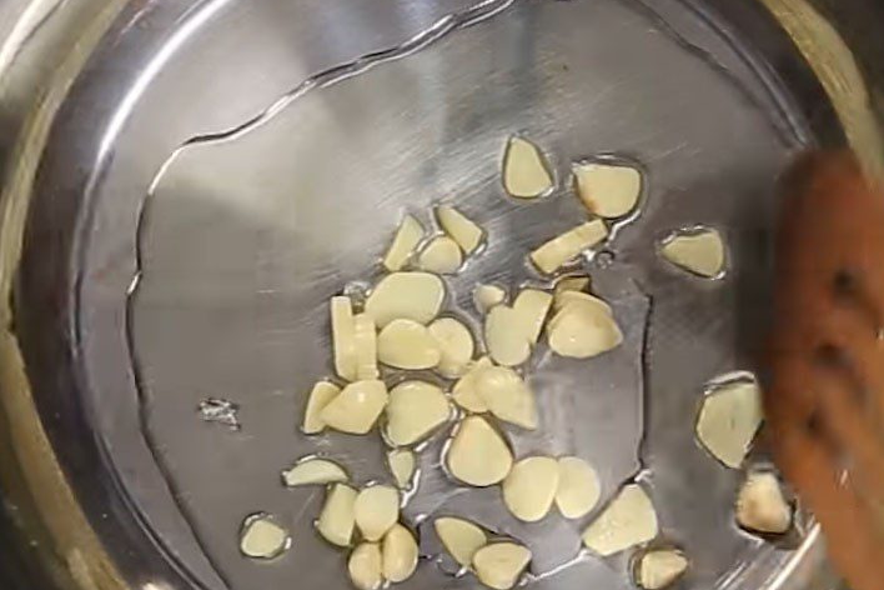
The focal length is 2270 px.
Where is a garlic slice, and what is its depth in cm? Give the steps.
Pixel: (731, 419)
Edge pixels: (721, 463), (741, 376)
Size in the image = √((741 - 721)² + (463 - 376)²) = 89 px
Actual size ≈ 1.8 cm
Depth = focal length · actual size / size in the image = 2270 · 1.8 / 89 = 45.9 cm
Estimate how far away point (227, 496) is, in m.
0.464
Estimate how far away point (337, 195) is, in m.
0.463
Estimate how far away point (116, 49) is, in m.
0.470
